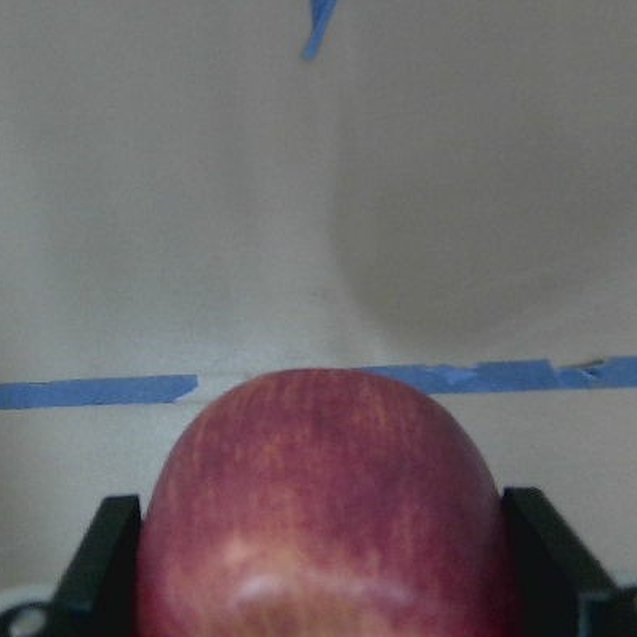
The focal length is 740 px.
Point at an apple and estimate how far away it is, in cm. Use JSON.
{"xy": [325, 504], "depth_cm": 13.1}
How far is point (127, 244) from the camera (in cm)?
26.2
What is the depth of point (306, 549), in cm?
12.7
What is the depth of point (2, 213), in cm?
26.8
